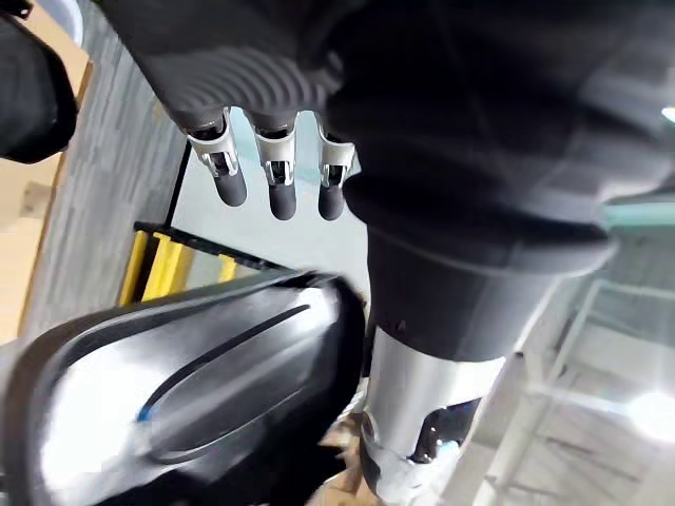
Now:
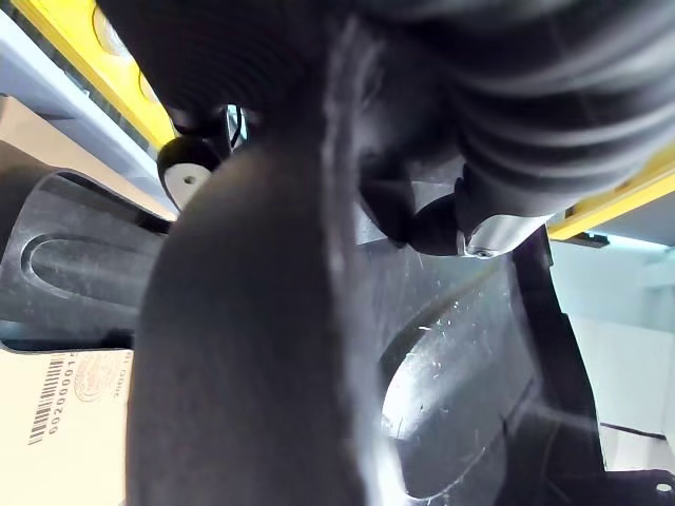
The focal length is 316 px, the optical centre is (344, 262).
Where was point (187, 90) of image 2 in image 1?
on the gripper
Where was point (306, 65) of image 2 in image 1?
moved
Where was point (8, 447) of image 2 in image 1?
out of view
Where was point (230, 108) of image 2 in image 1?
on the gripper
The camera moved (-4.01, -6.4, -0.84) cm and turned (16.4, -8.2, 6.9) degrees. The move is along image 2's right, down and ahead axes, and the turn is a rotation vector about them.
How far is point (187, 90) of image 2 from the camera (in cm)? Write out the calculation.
Same point in image 1: it moves with the camera, so can't triangulate
Depth ≈ 7.2 cm
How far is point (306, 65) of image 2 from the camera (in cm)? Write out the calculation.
Same point in image 1: it moved, so can't triangulate
Depth ≈ 6.6 cm
